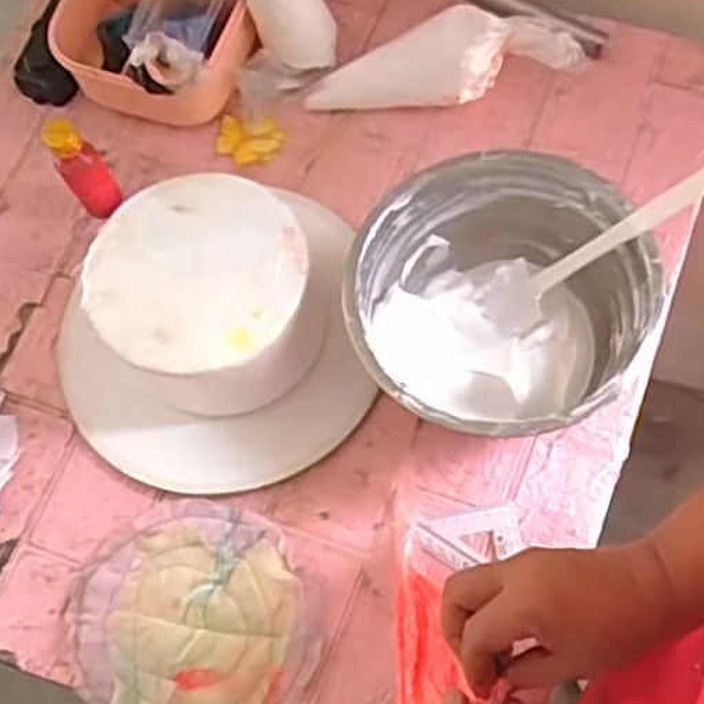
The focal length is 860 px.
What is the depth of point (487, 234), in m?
0.52
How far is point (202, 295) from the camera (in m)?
0.56
